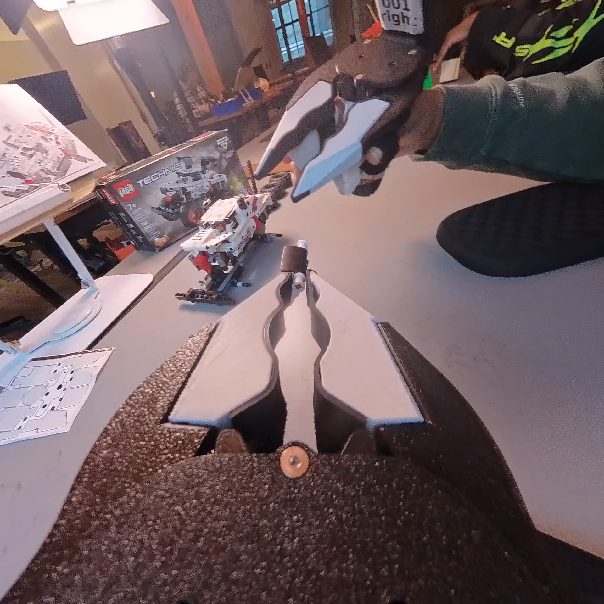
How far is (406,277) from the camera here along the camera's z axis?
0.287m

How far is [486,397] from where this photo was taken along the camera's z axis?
0.181 metres

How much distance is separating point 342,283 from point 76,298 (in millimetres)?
472

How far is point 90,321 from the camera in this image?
0.387 m

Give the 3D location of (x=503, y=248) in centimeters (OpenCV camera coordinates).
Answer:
(20.1, -5.3, 25.3)

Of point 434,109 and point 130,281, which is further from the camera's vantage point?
point 130,281

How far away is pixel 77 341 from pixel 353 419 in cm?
44.2

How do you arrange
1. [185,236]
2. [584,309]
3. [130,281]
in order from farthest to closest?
[185,236] > [130,281] > [584,309]

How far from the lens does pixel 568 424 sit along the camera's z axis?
158 mm

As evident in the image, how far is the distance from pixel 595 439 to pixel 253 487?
21.4 centimetres

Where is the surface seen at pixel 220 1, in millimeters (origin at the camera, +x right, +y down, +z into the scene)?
(-1128, -4132, 3487)

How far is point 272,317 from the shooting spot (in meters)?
0.099

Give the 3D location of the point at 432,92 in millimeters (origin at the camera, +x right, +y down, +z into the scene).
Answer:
(128, -205, 248)

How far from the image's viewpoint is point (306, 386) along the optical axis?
0.223 meters

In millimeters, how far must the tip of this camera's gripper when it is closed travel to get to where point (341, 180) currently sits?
118

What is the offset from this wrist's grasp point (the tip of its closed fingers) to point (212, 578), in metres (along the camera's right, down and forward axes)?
(-0.014, 0.056, -0.114)

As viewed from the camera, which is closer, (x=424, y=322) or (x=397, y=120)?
(x=397, y=120)

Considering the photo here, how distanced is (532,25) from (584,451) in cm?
104.2

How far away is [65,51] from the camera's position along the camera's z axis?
3.066 metres

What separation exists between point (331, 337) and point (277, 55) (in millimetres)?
5776

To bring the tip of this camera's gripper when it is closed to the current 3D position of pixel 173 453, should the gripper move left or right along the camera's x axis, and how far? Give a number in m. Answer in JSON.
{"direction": "left", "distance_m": 0.029}

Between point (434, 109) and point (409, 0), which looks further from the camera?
point (434, 109)

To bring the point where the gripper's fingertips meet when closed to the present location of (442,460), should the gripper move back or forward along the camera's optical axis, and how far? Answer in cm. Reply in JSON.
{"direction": "back", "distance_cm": 9.6}

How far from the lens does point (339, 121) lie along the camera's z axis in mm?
240

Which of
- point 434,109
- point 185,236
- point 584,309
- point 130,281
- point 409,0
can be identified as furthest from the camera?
point 185,236

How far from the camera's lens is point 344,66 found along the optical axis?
0.702 feet

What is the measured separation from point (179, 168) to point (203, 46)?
4.219 meters
